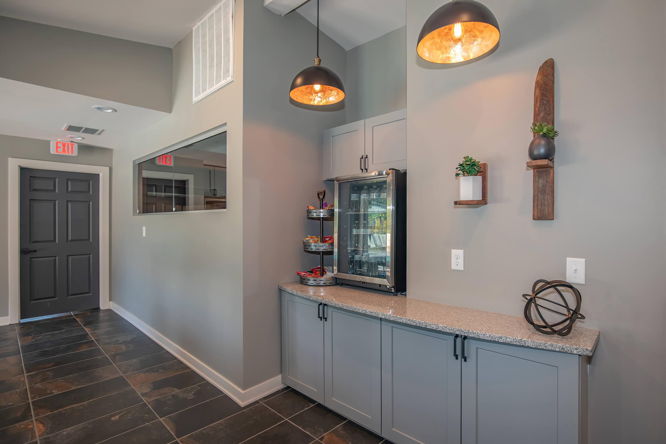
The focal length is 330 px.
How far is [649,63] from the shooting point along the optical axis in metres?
1.46

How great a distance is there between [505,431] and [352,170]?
1.98 metres

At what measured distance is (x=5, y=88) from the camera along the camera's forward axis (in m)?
2.68

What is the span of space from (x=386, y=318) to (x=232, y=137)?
1.75m

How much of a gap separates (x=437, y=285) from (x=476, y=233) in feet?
1.38

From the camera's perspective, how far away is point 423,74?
2197mm

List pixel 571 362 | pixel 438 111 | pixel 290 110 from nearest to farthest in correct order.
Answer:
pixel 571 362 → pixel 438 111 → pixel 290 110

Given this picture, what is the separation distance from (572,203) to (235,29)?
8.30ft

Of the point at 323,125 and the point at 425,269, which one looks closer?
the point at 425,269

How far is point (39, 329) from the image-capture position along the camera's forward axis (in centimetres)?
409

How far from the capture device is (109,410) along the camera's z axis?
2.39m

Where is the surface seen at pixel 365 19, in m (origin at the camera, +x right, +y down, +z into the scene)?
(0.28, -1.75, 2.88)

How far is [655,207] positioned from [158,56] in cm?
394

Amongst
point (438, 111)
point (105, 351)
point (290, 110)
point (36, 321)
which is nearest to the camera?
point (438, 111)

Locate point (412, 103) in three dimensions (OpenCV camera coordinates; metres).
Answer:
(0.53, -0.80, 2.25)

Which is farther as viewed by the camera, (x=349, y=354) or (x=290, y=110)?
(x=290, y=110)

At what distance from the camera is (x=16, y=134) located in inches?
162

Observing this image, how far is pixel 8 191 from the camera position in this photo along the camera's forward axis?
4.16 m

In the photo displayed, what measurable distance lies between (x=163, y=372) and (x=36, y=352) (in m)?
1.56

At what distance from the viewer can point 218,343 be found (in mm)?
2730

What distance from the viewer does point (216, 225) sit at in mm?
2738

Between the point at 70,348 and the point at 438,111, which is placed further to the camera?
the point at 70,348

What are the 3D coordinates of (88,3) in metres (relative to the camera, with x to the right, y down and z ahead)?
(-1.81, -1.61, 2.46)
